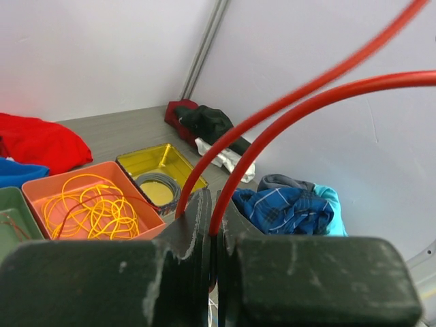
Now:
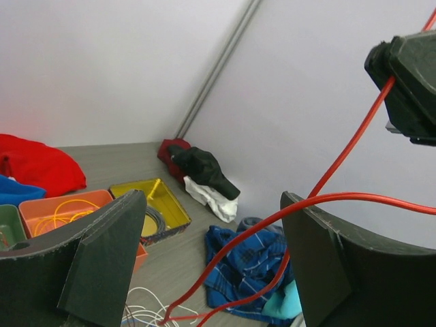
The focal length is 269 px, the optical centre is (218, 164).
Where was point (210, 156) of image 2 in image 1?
[221, 113]
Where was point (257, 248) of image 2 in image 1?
[281, 207]
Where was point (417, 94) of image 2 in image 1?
moved
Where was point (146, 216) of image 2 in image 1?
[160, 184]
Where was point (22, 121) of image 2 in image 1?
[11, 96]
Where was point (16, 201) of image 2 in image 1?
[18, 182]
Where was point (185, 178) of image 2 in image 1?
[197, 140]
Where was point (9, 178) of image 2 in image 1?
[7, 158]
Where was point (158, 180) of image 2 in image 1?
[168, 145]
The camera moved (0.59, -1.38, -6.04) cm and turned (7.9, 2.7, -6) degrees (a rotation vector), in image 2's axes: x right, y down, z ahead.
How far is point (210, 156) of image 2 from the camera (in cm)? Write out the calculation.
In image 1: (221, 113)
Lens distortion: small
Without the rotation = (221, 113) rotated by (-7.9, -2.7, 6) degrees = (212, 151)
Disparity in y = 151 - 156 = -5 px, too small to triangulate
Depth by eye ≈ 86.7 cm
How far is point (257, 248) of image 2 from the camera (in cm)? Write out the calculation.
In image 1: (281, 207)
Lens distortion: small
Without the rotation = (281, 207) rotated by (-7.9, -2.7, 6) degrees = (263, 251)
Disparity in x = 263 - 257 = 6 px, too small to triangulate
Depth by eye ≈ 68.2 cm
